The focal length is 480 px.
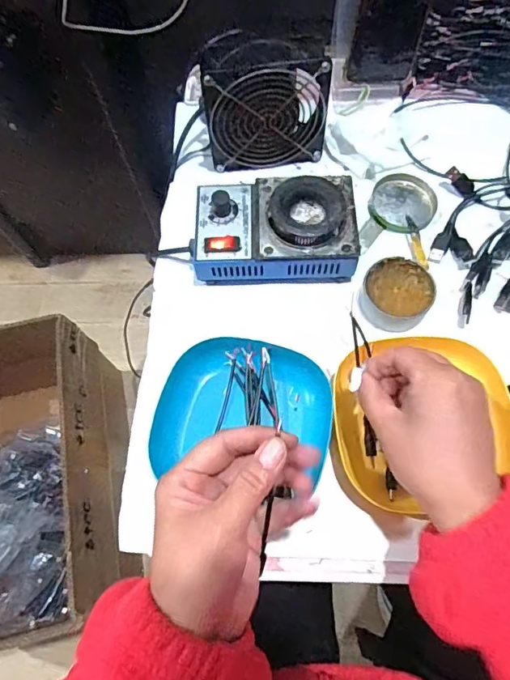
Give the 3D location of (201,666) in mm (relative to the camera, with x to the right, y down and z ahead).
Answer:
(-26, 162, 238)

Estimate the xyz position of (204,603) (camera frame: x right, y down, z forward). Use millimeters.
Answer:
(-26, 137, 250)

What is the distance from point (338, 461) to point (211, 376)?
0.128 meters

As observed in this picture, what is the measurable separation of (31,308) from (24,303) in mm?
21

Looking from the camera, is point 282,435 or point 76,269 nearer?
point 282,435

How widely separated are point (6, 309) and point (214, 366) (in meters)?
0.797

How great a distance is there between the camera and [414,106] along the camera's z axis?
1.789ft

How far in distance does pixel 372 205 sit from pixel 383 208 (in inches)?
0.44

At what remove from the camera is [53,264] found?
1.086 metres

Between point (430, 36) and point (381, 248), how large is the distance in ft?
0.878

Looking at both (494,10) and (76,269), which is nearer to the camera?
(494,10)

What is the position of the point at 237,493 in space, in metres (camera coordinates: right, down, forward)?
(-0.010, 0.085, 0.266)

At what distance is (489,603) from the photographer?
0.855 ft

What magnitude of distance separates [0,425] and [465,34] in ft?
3.135

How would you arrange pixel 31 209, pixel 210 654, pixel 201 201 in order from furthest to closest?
pixel 31 209, pixel 201 201, pixel 210 654

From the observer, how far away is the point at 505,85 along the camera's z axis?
0.537 meters

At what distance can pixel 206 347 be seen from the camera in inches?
16.55

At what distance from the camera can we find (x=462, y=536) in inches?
10.62

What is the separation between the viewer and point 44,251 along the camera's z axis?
1.076 meters

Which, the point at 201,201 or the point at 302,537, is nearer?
the point at 302,537

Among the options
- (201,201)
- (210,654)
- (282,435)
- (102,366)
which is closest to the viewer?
(210,654)

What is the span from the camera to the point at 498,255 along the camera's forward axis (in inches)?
18.08

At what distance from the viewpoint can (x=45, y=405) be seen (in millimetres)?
965
